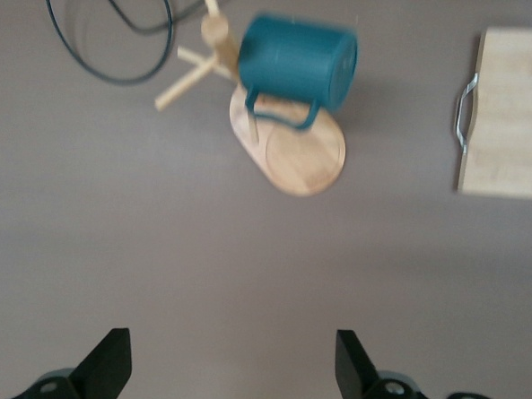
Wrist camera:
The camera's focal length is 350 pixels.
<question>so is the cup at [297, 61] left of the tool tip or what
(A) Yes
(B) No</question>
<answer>B</answer>
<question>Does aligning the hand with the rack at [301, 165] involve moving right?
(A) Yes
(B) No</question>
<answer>A</answer>
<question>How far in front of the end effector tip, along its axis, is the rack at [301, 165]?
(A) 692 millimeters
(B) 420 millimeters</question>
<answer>B</answer>
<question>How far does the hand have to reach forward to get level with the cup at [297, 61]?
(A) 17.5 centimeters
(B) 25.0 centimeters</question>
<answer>A</answer>
